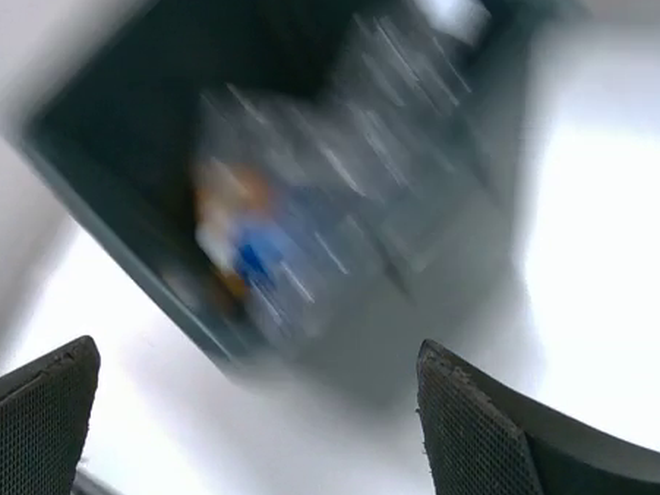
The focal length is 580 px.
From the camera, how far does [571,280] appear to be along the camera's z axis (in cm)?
58.6

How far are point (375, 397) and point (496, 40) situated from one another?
298 millimetres

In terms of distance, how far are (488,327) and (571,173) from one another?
19.2 centimetres

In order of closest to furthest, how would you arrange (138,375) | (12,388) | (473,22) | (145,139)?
(12,388), (473,22), (145,139), (138,375)

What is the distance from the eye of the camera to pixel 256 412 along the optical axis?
2.053 ft

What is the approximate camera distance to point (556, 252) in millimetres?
603

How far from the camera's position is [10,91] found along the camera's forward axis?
0.781m

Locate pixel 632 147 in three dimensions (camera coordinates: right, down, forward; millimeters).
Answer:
(314, -103, 630)

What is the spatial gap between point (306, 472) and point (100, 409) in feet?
0.954

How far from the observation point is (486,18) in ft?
1.133

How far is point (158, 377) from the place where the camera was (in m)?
0.685

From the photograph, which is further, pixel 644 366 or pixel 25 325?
pixel 25 325

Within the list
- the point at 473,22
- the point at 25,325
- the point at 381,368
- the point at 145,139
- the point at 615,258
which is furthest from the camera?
the point at 25,325

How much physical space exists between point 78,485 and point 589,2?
0.839m

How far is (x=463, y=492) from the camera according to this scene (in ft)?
0.355

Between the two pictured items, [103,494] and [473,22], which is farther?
[103,494]

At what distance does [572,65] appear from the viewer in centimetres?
69.9

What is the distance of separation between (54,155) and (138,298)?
367mm

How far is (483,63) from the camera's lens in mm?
373

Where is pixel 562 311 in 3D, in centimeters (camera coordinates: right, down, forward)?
(22.6, 6.3, 57.5)

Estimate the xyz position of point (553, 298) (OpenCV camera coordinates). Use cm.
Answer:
(22.0, 5.1, 58.3)

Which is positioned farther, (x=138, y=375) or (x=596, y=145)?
(x=138, y=375)

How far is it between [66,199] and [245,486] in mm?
374
